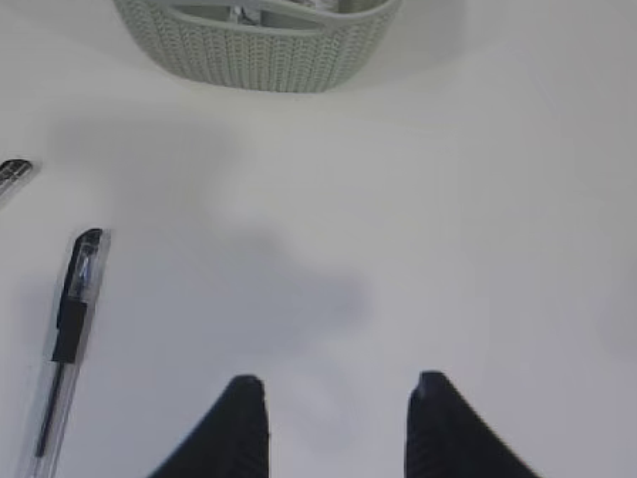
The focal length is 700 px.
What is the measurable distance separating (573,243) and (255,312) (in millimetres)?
180

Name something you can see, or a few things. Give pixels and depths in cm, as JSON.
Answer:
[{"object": "pen", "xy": [57, 381], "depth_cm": 33.7}]

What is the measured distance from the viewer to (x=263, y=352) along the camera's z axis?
1.153 feet

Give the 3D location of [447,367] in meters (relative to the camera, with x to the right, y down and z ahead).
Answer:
(0.066, 0.066, 0.357)

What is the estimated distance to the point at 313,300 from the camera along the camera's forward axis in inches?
14.27

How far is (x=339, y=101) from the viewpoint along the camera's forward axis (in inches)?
15.86

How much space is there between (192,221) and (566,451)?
0.738 ft

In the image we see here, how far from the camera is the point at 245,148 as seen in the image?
0.388 m

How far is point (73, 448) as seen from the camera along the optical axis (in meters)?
0.330

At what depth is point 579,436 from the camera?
35.1cm

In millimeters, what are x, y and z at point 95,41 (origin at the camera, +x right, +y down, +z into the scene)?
(-125, -111, 401)

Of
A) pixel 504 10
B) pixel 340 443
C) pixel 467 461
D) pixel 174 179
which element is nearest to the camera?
pixel 467 461

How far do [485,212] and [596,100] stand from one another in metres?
0.105

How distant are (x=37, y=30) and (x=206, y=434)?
1.201ft

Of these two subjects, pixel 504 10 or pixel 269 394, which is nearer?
pixel 269 394

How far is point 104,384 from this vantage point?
1.118ft

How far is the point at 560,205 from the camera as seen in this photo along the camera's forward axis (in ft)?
1.287

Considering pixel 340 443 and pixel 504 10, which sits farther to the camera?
pixel 504 10
